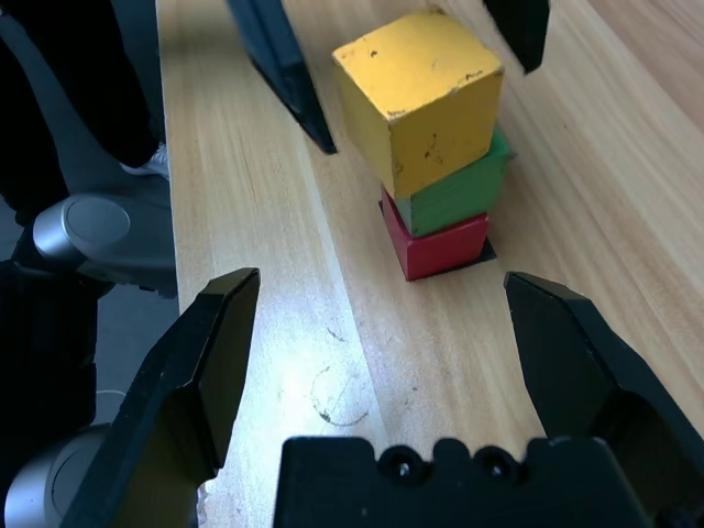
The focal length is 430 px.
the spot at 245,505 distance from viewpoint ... 189 mm
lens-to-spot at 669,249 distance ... 208 mm
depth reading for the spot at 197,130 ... 296 mm
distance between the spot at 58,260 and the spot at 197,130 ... 212 mm
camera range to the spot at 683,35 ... 272 mm
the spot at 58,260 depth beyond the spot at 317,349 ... 180 mm
